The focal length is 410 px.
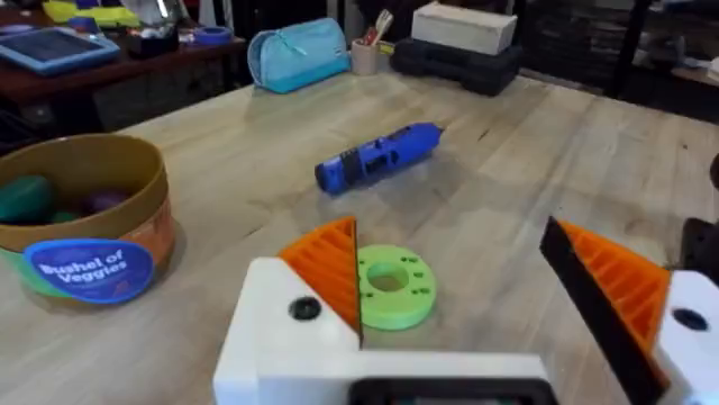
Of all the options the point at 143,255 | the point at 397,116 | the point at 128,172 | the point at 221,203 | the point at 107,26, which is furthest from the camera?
the point at 107,26

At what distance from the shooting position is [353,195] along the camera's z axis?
1.676 feet

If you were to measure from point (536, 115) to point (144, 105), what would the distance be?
269.4cm

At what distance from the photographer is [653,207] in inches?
20.71

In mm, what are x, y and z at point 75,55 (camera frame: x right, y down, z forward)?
(-738, -397, 1075)

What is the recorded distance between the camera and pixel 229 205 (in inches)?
18.95

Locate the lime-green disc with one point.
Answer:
(388, 286)

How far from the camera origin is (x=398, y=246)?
408 mm

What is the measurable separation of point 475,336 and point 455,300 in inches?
1.59

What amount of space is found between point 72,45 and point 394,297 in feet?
4.063

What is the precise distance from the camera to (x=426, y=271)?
0.383 metres

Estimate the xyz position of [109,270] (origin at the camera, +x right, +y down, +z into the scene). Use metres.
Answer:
(-0.197, 0.051, 0.327)

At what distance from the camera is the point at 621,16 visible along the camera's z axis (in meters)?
1.551

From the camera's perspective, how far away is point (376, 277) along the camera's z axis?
396 mm

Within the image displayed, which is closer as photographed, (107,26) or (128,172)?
(128,172)

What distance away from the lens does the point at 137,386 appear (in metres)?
0.303

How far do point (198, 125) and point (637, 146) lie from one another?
707 mm

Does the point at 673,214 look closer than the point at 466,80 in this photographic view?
Yes
